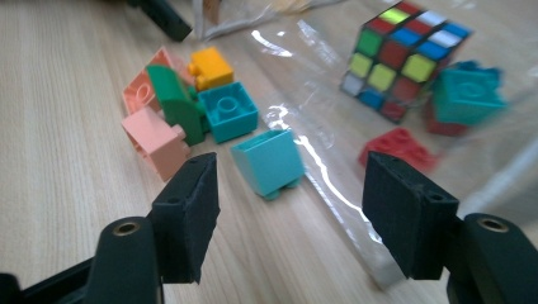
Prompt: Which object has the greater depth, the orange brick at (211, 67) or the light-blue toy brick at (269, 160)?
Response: The orange brick

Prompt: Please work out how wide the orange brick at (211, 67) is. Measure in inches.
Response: 1.0 inches

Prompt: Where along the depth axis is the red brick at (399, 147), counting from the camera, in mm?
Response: 174 millimetres

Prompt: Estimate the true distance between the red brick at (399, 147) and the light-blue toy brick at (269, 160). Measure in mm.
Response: 84 millimetres

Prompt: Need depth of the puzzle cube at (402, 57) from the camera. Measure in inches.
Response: 7.0 inches

